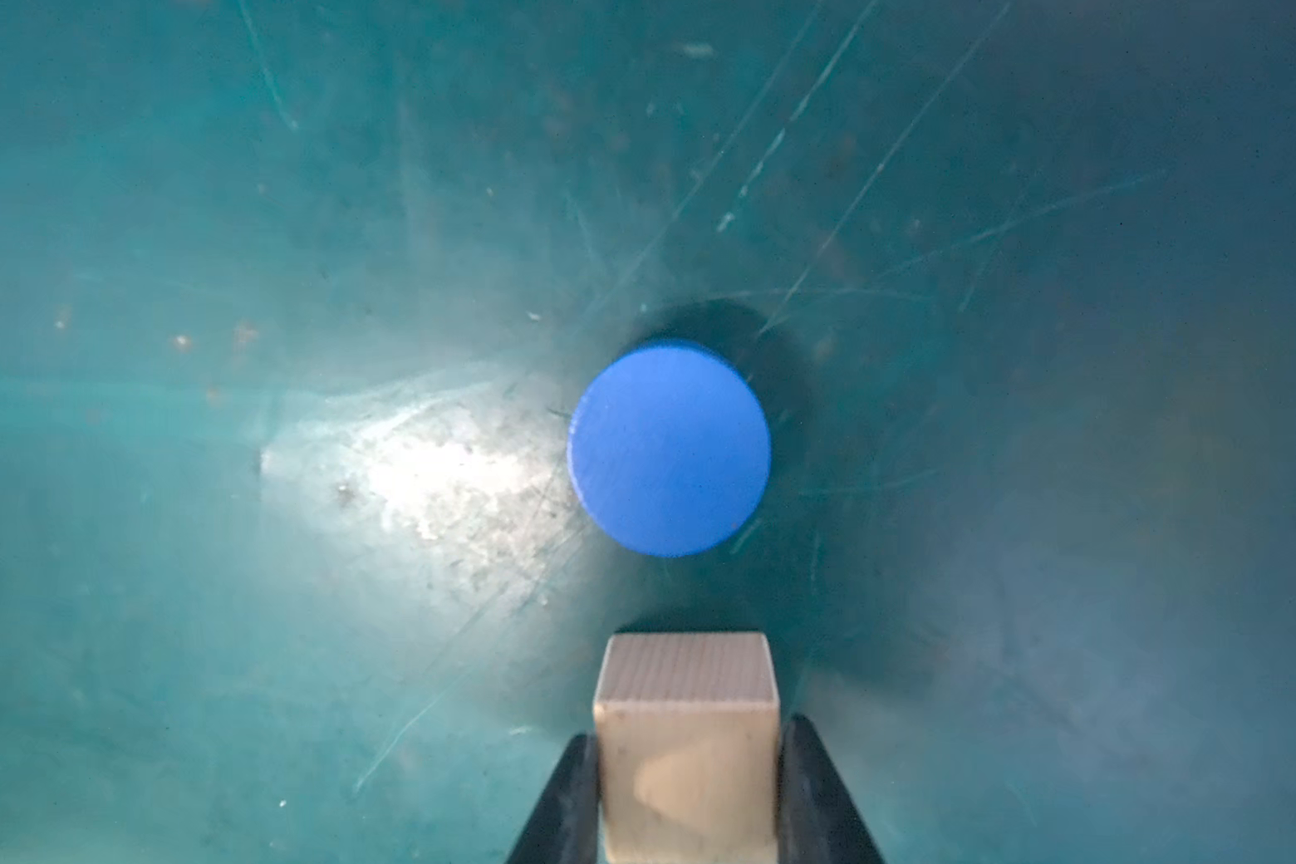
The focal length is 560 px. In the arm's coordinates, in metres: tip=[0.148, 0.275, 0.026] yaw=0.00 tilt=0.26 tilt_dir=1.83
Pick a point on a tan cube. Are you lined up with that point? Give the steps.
Tan cube: at (688, 698)
Spot straight below the gripper: (654, 760)
Error right in the picture ≈ 0.006 m
Error up in the picture ≈ 0.015 m
Picture right, in the arm's axes = (cos(yaw), sin(yaw)) = (cos(0.00), sin(0.00)) = (1.000, 0.000)
Picture up, in the arm's axes = (-sin(yaw), cos(yaw)) = (0.000, 1.000)
Move = error right · picture right + error up · picture up = 0.006 · (1.000, 0.000) + 0.015 · (0.000, 1.000) = (0.006, 0.015) m
Target = tip + move = (0.148, 0.275) + (0.006, 0.015) = (0.154, 0.290) m
Distance to move = √(0.006² + 0.015²) = 0.016 m
Lined up (within 0.02 m)? 0.016 < 0.02, so yes
